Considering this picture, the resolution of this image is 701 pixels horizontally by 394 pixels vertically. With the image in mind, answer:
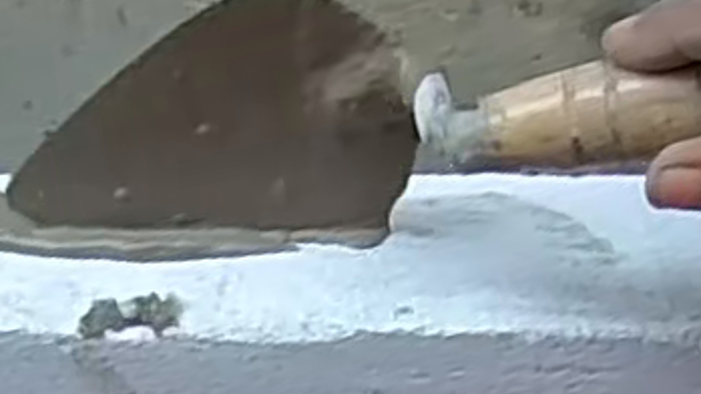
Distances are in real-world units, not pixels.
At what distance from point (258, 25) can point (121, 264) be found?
0.298 ft

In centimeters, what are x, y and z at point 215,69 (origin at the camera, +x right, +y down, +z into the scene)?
(-4.2, -4.0, 40.8)

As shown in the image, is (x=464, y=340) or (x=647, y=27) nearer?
(x=647, y=27)

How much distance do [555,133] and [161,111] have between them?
0.135 m

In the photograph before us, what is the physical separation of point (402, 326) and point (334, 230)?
57 millimetres

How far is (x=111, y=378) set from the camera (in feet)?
1.332

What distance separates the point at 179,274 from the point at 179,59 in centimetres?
6.9

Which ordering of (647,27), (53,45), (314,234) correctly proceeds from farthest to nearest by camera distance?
1. (53,45)
2. (314,234)
3. (647,27)

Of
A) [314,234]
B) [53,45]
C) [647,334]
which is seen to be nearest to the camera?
[647,334]

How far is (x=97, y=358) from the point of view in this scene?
0.403m

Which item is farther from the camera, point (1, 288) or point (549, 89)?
point (1, 288)

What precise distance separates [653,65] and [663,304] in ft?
0.315

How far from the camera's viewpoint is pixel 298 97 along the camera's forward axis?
41.2 cm

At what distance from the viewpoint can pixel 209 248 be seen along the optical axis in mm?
432

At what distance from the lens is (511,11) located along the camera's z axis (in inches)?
24.99

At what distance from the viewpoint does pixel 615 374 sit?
39.7cm

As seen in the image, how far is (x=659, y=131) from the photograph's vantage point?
33.6cm

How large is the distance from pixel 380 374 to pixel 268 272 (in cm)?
5.2

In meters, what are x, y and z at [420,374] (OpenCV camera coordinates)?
(0.022, 0.055, 0.400)

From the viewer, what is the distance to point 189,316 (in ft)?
1.317

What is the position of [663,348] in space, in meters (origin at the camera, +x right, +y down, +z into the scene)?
(0.095, 0.046, 0.392)

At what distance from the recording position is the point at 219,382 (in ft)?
1.322
